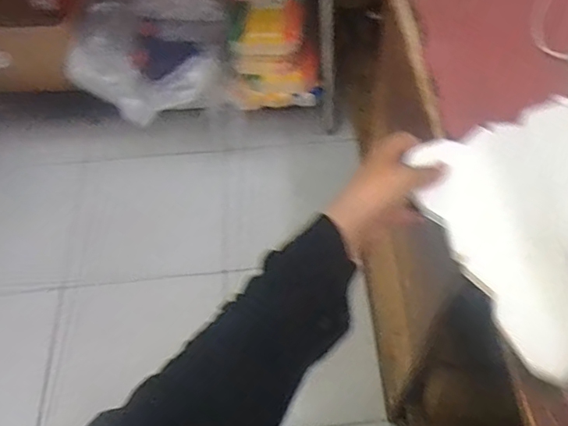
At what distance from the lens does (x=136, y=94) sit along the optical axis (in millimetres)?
1401

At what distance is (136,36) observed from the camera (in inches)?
54.02

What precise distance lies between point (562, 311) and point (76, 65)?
1.25 metres

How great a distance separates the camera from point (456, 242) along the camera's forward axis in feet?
1.57

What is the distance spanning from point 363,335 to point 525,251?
2.477 feet

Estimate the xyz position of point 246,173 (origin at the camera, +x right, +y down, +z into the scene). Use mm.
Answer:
(-99, -108, 1491)

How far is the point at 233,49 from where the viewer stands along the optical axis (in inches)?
51.21

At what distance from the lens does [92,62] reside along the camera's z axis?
1333mm

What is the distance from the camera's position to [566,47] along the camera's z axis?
24.97 inches

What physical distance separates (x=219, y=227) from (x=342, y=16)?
660 millimetres

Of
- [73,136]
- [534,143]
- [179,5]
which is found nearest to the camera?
[534,143]

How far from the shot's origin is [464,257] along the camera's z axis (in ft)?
1.54

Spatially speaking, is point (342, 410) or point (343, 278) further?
point (342, 410)

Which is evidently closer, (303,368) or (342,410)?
(303,368)

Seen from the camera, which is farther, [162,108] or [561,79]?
[162,108]

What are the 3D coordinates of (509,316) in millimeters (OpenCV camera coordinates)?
(195, 90, 450)

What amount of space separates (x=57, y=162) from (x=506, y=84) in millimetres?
1342

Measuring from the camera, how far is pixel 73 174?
1614mm

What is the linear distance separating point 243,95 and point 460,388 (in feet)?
2.83

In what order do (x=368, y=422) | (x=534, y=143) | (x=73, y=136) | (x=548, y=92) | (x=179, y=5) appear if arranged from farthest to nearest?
(x=73, y=136)
(x=179, y=5)
(x=368, y=422)
(x=548, y=92)
(x=534, y=143)

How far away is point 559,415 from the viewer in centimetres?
42.1

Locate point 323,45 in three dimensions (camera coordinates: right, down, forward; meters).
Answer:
(0.099, -0.417, 1.328)

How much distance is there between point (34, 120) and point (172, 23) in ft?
1.59
